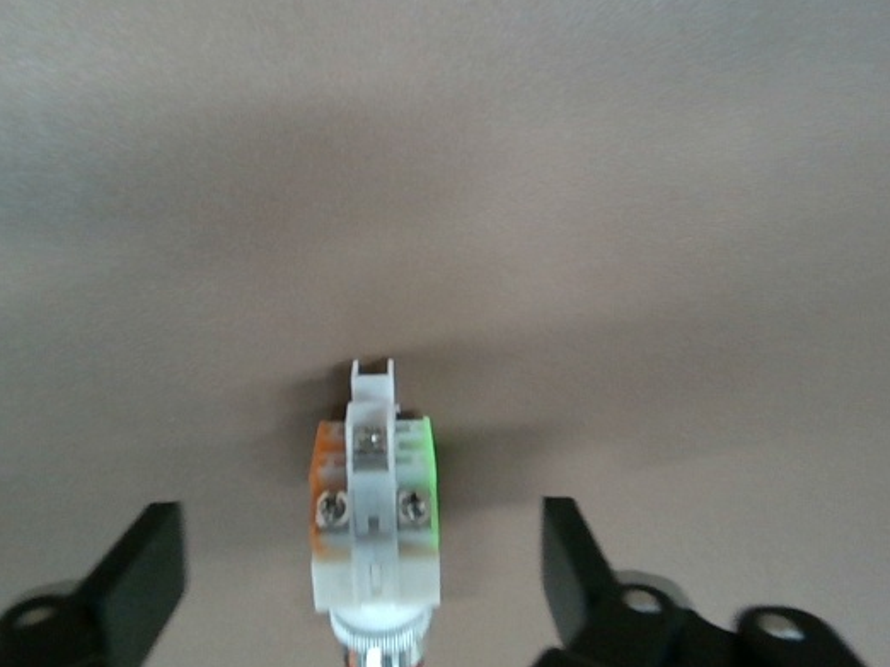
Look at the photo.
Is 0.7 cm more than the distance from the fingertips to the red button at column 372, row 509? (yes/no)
No.

